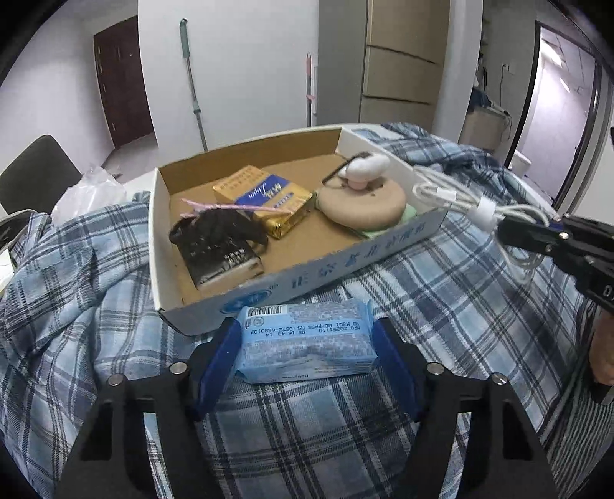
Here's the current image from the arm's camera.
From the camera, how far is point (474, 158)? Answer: Point (474, 158) sits about 270 millimetres away.
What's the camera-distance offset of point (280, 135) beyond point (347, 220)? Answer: Point (280, 135) sits 63 millimetres further back.
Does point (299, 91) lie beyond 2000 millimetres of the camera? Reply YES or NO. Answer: NO
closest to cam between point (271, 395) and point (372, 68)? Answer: The nearer one is point (271, 395).
